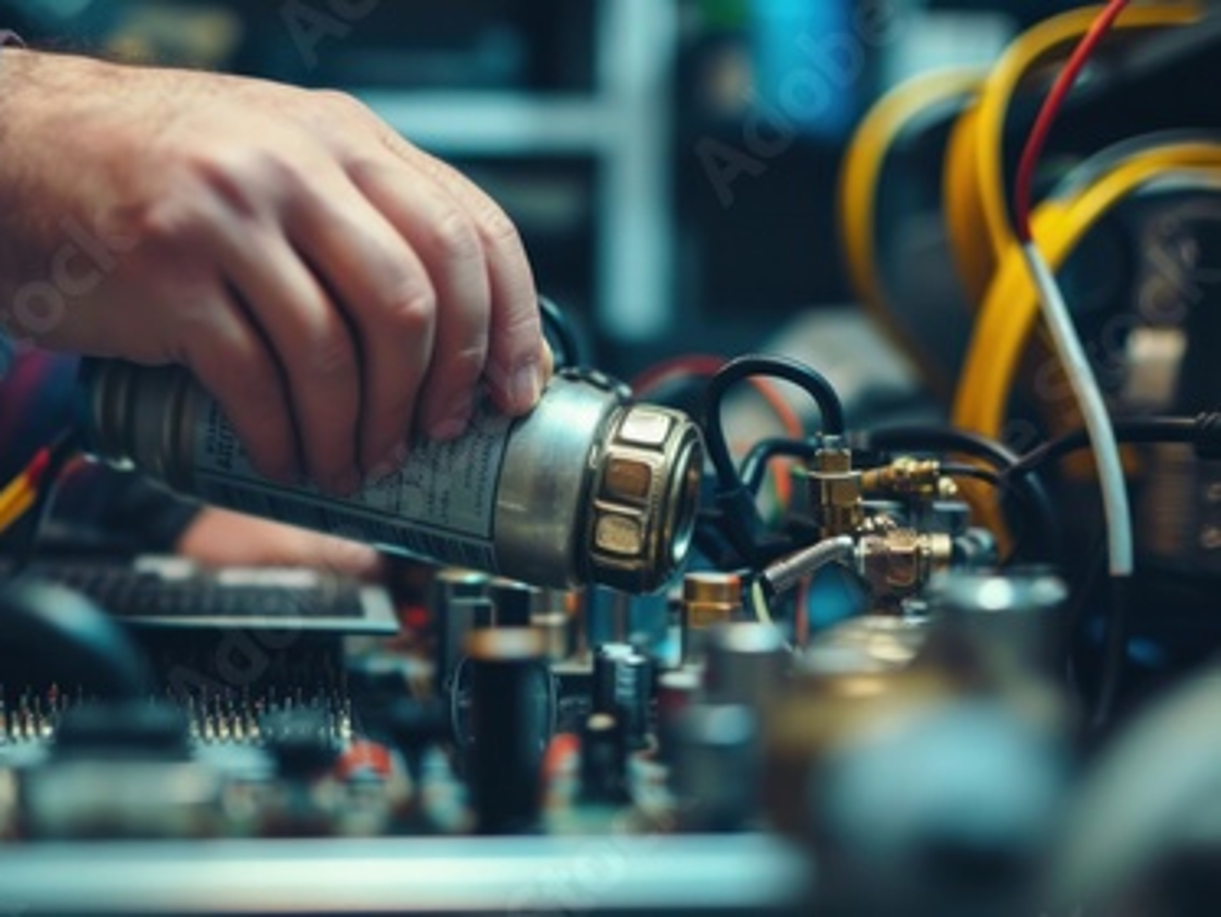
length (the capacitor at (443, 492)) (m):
0.187
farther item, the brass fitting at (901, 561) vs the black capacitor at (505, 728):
brass fitting
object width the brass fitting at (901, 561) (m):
0.020
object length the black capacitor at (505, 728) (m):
0.049
